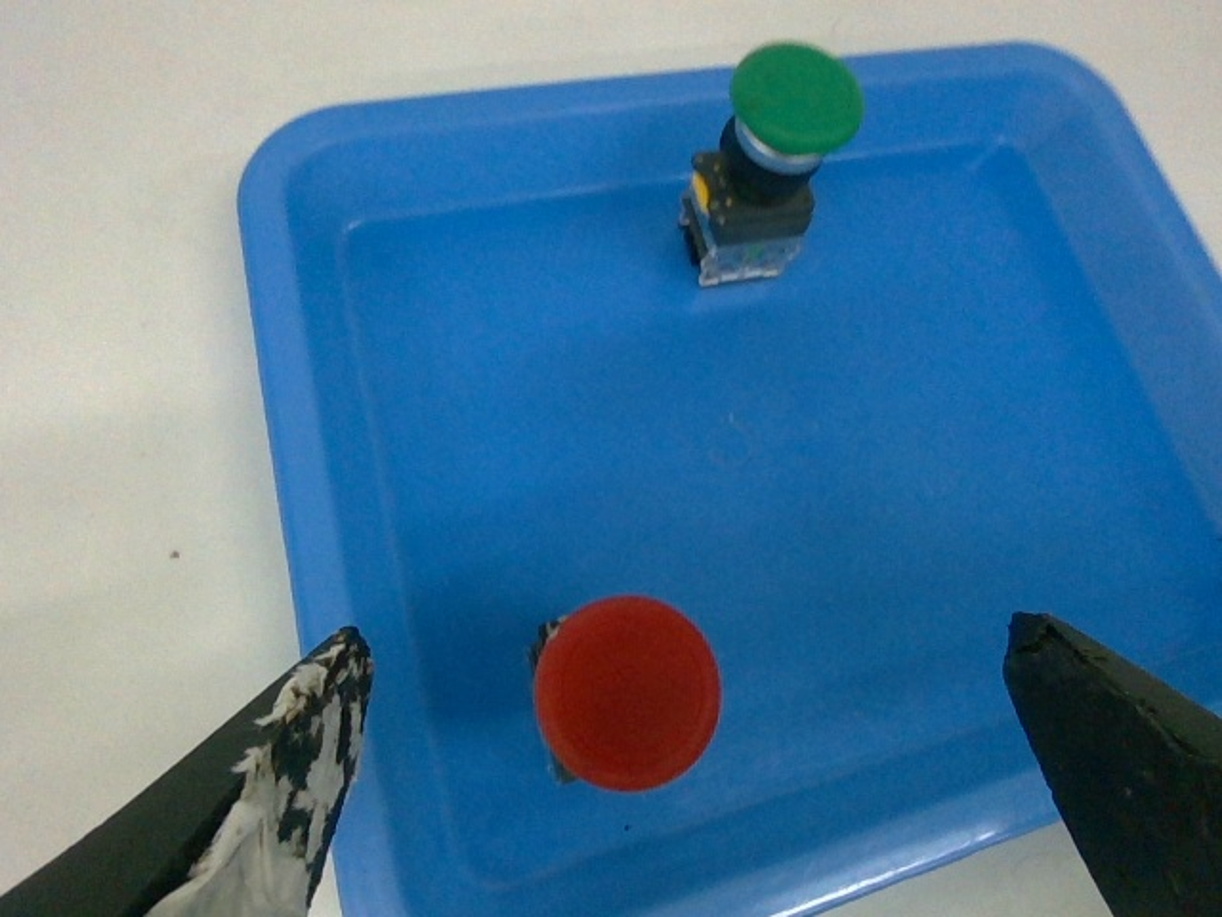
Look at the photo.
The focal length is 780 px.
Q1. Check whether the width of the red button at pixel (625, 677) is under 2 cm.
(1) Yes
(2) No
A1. (2)

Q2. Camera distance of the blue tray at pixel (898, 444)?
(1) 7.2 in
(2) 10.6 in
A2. (2)

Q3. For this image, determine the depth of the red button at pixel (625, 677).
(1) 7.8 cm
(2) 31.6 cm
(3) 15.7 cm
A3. (3)

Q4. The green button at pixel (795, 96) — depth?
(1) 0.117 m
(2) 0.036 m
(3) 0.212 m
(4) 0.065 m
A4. (3)

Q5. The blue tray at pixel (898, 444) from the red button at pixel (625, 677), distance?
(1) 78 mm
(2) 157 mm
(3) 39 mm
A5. (2)

